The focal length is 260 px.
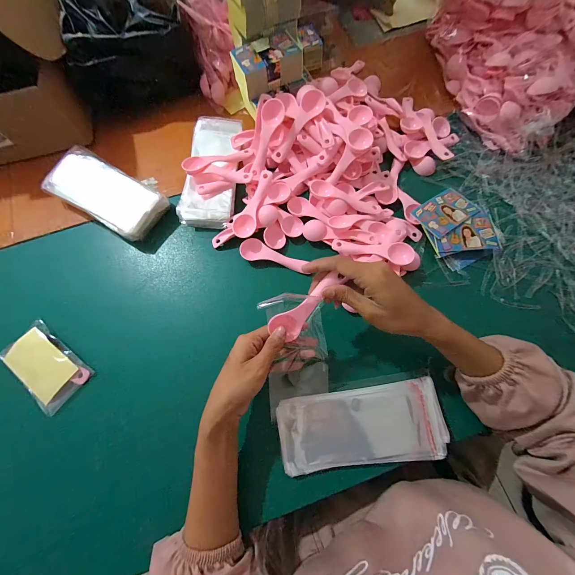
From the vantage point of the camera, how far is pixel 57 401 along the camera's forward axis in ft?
1.130

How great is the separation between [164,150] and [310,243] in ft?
1.059

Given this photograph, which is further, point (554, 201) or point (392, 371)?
point (554, 201)

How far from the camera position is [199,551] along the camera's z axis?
25.0cm

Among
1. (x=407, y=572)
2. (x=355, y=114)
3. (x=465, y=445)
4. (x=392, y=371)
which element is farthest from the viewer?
(x=465, y=445)

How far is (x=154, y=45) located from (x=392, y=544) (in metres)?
0.757

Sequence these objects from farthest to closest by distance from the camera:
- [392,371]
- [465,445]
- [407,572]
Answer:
[465,445] → [392,371] → [407,572]

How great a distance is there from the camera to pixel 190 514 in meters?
0.263

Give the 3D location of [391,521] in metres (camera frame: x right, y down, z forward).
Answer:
(0.114, 0.257, 0.286)

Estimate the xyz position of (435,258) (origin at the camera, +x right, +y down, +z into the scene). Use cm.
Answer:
(22.4, -4.4, 39.4)

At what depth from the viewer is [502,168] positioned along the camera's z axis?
440 mm

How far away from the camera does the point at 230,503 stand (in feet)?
0.897

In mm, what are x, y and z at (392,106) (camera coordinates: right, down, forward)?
(180, -308, 444)

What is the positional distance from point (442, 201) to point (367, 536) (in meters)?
0.456

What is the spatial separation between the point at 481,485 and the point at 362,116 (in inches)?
23.67

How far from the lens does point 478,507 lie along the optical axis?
25.7 centimetres

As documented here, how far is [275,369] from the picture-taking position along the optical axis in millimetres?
323

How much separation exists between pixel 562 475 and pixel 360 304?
9.47 inches

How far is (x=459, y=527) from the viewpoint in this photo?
0.232 m

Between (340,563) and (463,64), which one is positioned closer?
(340,563)

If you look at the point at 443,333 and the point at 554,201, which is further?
the point at 554,201

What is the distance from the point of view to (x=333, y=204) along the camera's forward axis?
39.7 cm

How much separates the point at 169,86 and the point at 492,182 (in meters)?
0.589
